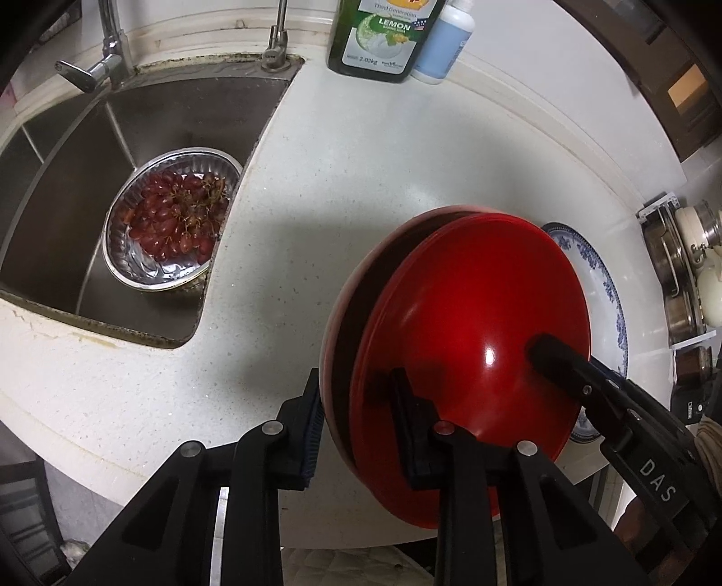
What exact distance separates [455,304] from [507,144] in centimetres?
31.4

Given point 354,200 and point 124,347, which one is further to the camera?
point 354,200

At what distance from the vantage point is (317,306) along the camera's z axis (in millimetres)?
167

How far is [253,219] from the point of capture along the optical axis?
0.173 meters

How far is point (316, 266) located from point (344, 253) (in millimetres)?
22

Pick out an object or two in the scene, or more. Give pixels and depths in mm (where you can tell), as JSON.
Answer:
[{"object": "steel sink", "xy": [68, 180]}, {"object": "blue-patterned white plate", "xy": [605, 289]}, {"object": "red bowl", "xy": [474, 316], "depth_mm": 133}]

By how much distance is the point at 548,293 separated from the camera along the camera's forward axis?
0.375 feet

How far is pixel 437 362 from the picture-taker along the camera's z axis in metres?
0.136

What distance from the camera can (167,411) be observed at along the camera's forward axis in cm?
12.6

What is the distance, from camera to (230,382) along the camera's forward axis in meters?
0.142

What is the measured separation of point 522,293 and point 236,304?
6.25 inches

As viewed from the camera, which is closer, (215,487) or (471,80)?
(215,487)

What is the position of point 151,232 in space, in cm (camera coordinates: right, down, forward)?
(-27.2, -9.6, 28.2)

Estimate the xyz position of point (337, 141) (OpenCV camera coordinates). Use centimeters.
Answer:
(-1.8, -14.3, 21.2)

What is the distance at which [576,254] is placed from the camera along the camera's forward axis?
8.98 inches

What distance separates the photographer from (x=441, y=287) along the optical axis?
4.79 inches

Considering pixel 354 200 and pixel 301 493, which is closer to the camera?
pixel 301 493

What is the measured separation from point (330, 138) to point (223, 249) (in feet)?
0.448
